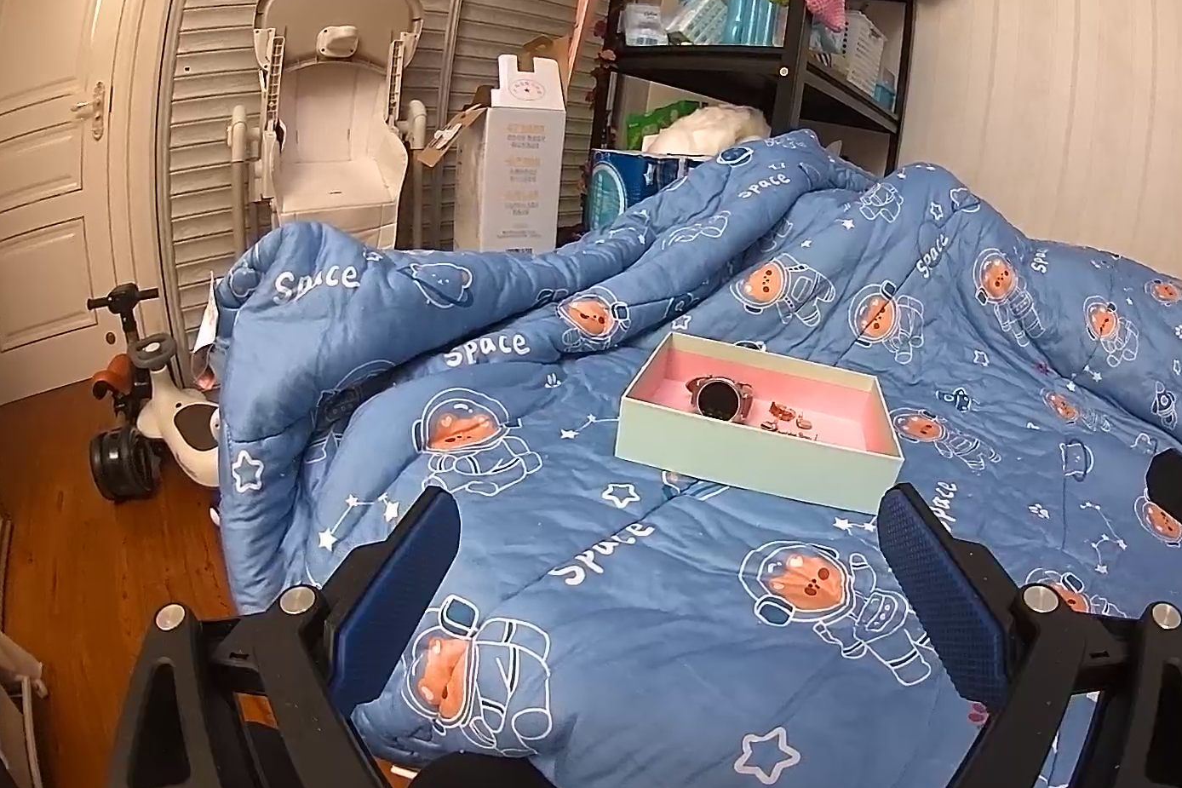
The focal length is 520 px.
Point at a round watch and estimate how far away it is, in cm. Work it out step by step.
Pixel: (716, 397)
Opposite edges: (691, 393), (750, 403)
Span in the image = √((750 - 691)² + (403 - 393)²) = 60 px
Real span ≈ 5.0 cm
Distance = focal length · real span / span in the image = 520 · 5.0 / 60 = 43.3 cm
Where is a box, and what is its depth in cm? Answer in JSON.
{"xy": [848, 470], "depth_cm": 32.9}
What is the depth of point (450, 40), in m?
1.32
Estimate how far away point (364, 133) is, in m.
1.17
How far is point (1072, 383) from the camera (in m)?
0.56
